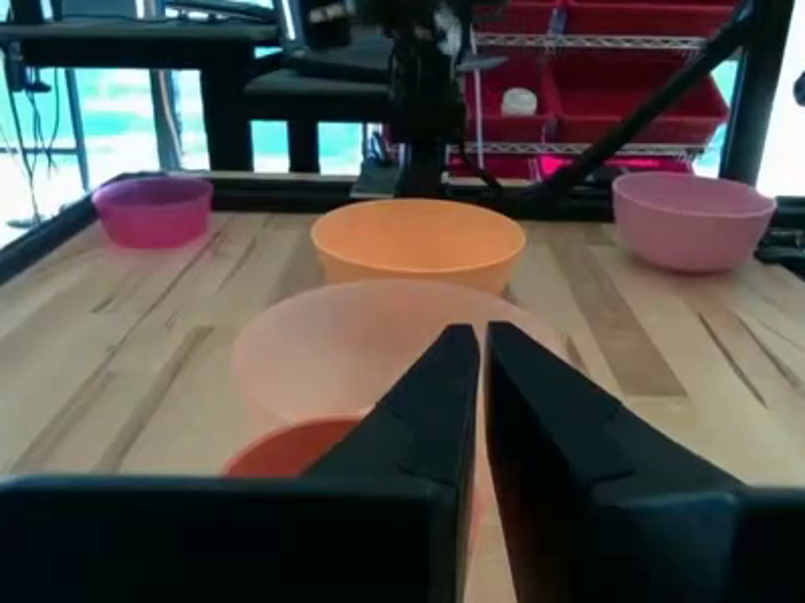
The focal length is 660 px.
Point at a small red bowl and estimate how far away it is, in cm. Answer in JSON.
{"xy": [154, 208], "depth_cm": 64.4}
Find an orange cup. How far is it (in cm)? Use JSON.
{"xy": [444, 240], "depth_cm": 55.7}
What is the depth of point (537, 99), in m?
2.21
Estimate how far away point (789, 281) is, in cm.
61.2
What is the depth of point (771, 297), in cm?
57.7
